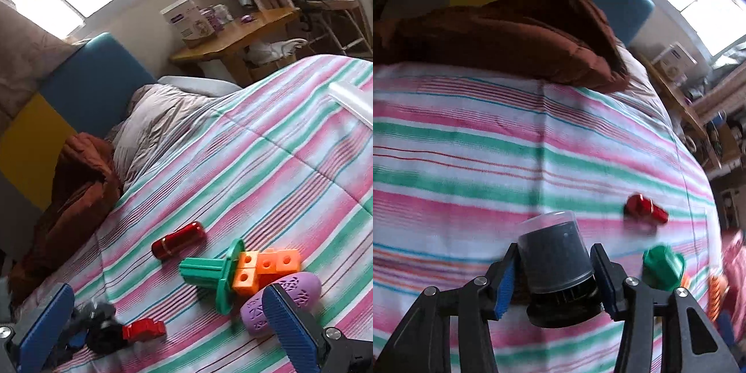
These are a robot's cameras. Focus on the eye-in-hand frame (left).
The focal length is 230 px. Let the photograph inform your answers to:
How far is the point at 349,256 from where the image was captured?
0.163 m

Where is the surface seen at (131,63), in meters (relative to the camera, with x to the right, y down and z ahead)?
(-0.206, -0.501, 0.799)

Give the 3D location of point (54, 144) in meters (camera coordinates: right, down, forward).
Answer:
(-0.525, -0.187, 0.797)

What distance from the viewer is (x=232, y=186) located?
300 mm

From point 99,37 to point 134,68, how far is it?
0.229 meters

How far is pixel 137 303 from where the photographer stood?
0.849ft

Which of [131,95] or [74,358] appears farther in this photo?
[131,95]

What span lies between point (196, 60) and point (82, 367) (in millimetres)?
985

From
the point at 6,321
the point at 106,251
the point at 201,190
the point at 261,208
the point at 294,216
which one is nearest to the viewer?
the point at 6,321

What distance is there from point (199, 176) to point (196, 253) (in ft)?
0.417

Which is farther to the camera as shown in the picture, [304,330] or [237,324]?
[237,324]

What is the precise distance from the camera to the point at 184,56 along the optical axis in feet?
2.925

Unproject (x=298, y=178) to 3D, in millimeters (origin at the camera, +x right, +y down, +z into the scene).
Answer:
(135, -13, 249)

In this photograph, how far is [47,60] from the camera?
2.213 feet

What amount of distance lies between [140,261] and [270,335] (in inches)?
8.08

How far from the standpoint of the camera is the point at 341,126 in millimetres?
253

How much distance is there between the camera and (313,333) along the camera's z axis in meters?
0.063

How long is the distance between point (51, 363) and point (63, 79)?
3.043 feet

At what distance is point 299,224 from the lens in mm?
214

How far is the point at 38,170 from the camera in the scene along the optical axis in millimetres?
805

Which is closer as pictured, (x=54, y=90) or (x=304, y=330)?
(x=304, y=330)

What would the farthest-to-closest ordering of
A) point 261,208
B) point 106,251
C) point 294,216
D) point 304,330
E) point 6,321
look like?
point 106,251, point 261,208, point 294,216, point 6,321, point 304,330

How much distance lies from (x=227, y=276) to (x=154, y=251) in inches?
4.63
